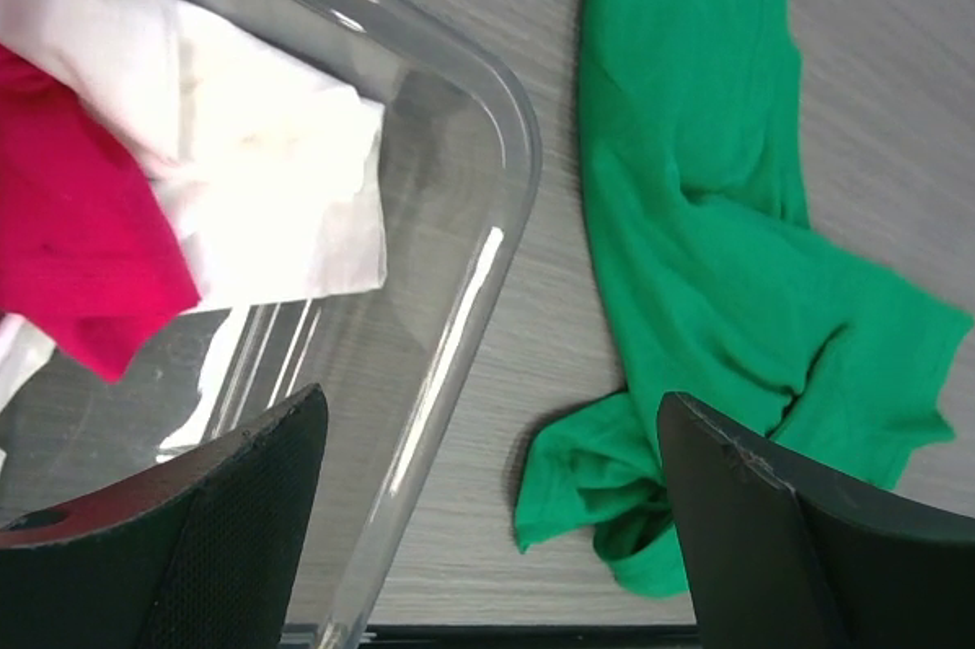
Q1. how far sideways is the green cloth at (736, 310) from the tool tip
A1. Right by 13.6 cm.

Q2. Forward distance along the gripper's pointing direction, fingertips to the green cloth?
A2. 16.3 cm.

